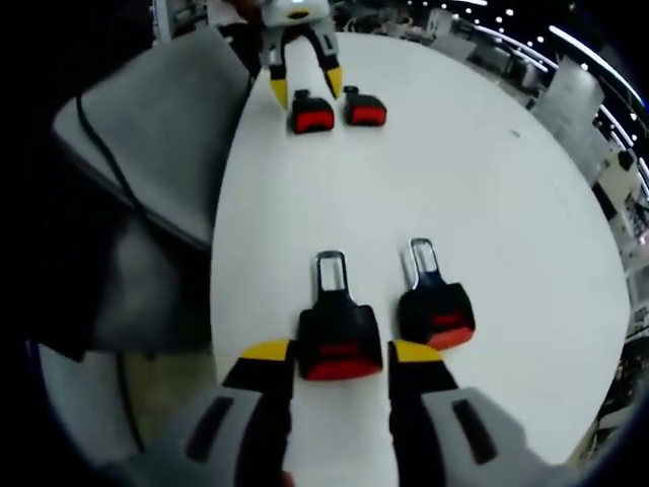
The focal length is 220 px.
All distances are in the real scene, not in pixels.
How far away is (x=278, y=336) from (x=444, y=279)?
14.0cm

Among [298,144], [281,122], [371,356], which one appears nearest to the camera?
[371,356]

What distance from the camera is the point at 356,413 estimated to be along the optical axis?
0.118 m

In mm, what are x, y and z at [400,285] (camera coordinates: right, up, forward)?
(54, -28, 160)

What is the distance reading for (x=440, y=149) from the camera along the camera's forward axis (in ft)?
0.796

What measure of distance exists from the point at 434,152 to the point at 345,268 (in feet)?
0.677

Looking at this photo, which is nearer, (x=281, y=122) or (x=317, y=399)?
(x=317, y=399)

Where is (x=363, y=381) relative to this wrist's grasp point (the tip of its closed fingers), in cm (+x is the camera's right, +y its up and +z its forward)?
(1.9, -3.1, 0.3)

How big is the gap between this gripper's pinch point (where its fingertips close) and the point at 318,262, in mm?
63

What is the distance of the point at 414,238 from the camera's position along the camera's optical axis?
6.55 inches

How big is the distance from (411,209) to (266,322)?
0.161 meters

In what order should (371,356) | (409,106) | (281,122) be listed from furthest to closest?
1. (409,106)
2. (281,122)
3. (371,356)

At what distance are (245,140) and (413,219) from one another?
0.223 m

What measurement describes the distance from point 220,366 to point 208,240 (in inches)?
4.42

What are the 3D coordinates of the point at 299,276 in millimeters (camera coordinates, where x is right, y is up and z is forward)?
(-24, -21, 162)

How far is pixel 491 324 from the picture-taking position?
0.474 feet

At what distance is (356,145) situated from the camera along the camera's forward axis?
23.3 cm

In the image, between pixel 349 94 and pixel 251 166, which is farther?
pixel 349 94

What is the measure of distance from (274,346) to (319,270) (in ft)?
0.227

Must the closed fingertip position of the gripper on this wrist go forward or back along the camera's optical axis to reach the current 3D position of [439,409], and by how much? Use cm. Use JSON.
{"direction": "back", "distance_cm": 7.9}

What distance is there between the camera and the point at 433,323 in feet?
0.387

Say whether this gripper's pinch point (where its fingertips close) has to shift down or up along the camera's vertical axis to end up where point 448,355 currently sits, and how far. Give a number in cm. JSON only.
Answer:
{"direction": "down", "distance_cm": 2.1}

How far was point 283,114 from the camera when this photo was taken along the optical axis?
0.267 meters

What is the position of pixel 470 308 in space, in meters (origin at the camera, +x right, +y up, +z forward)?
(0.095, -0.041, 0.122)

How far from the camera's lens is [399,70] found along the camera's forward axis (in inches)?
16.54

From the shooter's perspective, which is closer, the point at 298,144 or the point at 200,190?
the point at 200,190

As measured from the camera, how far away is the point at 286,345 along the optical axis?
9.8 cm
